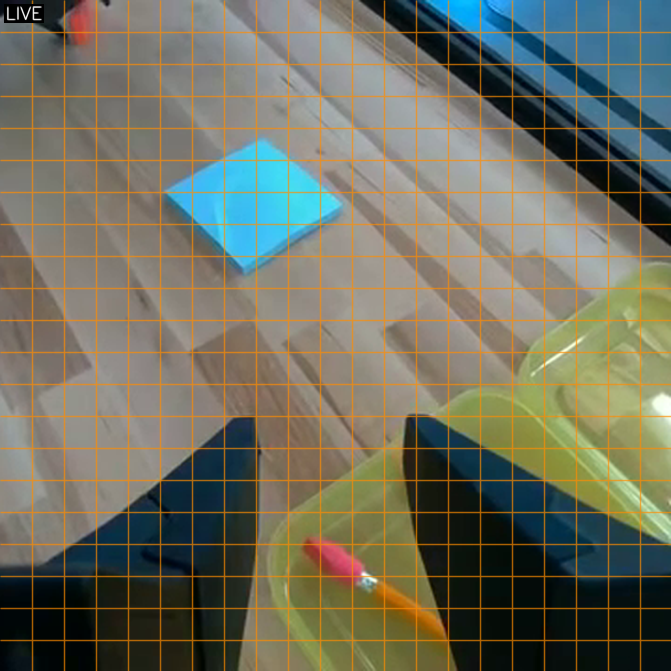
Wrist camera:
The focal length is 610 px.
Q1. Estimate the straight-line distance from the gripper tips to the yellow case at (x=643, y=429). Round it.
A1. Approx. 10 inches

